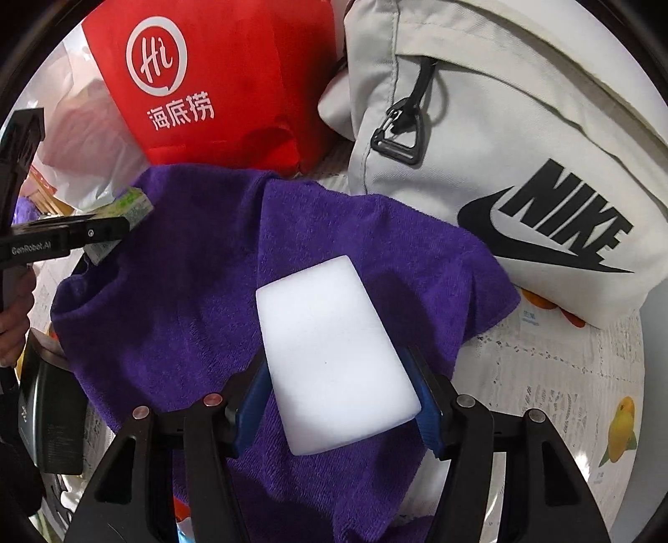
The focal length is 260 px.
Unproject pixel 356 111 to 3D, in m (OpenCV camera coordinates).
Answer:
(0.011, -0.115, 0.144)

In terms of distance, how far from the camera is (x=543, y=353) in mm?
137

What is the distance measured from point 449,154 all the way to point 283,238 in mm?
112

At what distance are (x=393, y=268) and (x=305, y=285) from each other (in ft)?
0.190

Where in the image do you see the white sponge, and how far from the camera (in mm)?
(330,355), 93 mm

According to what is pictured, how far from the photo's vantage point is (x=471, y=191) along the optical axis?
121 millimetres

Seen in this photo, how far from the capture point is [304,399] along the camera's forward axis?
3.37 inches

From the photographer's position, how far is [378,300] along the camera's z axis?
0.147 metres

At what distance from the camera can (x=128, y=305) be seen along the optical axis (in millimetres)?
168

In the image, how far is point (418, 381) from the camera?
0.085 metres

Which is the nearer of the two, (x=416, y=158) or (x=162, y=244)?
(x=416, y=158)

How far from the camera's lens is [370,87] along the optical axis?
126 mm

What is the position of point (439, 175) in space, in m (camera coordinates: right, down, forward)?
(0.055, -0.059, 0.125)

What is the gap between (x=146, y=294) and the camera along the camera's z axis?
0.173 meters

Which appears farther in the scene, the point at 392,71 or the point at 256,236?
the point at 256,236

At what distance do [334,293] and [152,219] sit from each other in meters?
0.217

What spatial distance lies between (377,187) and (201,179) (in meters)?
0.155

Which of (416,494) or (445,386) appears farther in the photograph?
(416,494)
